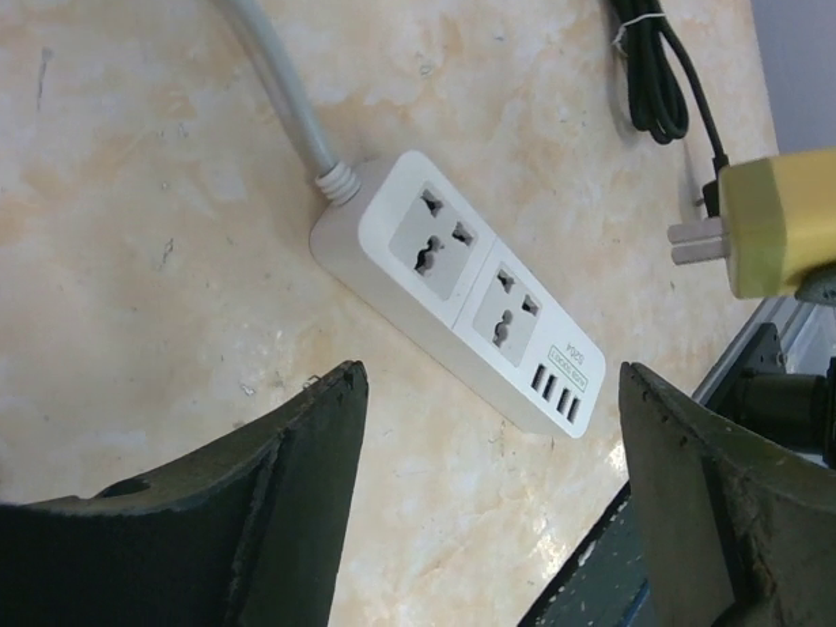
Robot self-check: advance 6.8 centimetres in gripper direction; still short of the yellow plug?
nope

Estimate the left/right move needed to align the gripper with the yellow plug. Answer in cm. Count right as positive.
+8.0

